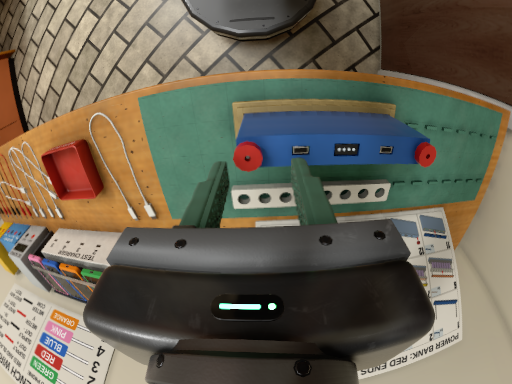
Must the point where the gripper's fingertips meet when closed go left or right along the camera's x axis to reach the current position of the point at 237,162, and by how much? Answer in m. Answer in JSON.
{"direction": "left", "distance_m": 0.019}

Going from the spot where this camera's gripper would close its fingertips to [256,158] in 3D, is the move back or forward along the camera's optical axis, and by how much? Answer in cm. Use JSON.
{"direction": "forward", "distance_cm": 2.3}

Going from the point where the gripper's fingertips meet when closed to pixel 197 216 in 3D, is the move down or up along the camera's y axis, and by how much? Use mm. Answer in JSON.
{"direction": "down", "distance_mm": 28}

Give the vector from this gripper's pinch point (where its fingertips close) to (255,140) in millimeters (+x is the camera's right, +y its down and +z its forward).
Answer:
(-3, -30, 28)

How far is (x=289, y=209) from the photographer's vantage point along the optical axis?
373 mm

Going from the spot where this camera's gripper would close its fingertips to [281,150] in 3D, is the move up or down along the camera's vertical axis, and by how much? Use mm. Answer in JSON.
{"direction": "up", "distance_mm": 22}

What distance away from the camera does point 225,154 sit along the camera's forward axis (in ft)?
1.050

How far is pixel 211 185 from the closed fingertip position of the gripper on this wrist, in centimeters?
4.6

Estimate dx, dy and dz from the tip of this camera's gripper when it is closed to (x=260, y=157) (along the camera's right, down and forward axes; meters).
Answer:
(0.001, -0.014, 0.023)

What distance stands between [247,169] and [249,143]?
0.077 ft

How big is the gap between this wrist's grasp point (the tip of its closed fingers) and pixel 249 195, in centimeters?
18.1

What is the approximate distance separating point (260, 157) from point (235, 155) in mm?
21

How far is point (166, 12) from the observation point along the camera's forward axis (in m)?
0.767

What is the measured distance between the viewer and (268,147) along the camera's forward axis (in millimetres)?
194

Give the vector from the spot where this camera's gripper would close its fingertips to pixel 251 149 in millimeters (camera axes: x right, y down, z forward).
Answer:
(-7, -20, 19)

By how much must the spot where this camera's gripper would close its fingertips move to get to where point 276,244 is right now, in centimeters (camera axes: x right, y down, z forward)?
(0.4, 3.3, -9.2)

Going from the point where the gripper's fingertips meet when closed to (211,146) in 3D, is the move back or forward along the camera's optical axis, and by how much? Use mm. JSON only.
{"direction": "forward", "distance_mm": 150}

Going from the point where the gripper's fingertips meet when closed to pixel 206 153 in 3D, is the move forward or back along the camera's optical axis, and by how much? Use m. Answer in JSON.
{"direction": "forward", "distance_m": 0.156}

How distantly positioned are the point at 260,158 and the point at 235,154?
0.85 inches

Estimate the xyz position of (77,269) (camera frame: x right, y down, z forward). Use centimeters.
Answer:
(-37.4, 16.2, 33.1)
